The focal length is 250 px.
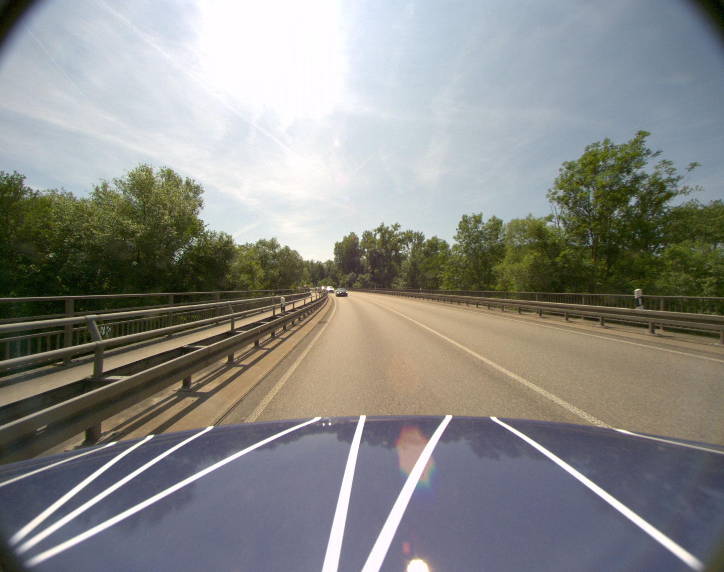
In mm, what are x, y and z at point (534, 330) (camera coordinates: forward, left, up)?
(8714, -5866, -1437)

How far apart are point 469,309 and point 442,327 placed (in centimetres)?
697

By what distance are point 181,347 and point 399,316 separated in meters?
10.2

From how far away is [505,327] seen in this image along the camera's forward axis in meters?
9.61

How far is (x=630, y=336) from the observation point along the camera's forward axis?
284 inches

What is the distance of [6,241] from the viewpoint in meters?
14.1

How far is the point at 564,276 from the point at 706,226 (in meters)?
54.5

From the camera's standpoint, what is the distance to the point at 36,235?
15192 millimetres

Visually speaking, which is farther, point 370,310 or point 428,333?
point 370,310

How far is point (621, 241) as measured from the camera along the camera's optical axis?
14.7m

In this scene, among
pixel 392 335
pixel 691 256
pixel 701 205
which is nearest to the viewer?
pixel 392 335

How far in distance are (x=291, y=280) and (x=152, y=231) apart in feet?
127

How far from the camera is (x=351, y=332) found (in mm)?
9648

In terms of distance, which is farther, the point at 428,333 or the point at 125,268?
the point at 125,268

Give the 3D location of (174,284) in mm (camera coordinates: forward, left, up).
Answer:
(21442, 15924, 403)

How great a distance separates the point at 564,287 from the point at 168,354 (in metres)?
22.9

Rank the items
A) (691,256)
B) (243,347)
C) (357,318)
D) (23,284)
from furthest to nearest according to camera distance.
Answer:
(691,256), (23,284), (357,318), (243,347)

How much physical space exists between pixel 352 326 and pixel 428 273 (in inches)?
2069

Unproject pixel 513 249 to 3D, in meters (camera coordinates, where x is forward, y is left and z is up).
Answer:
(19.82, -11.71, 3.05)

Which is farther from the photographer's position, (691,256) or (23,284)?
(691,256)

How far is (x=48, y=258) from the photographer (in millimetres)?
17978

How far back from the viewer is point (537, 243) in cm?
1920

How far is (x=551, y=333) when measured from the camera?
26.5ft
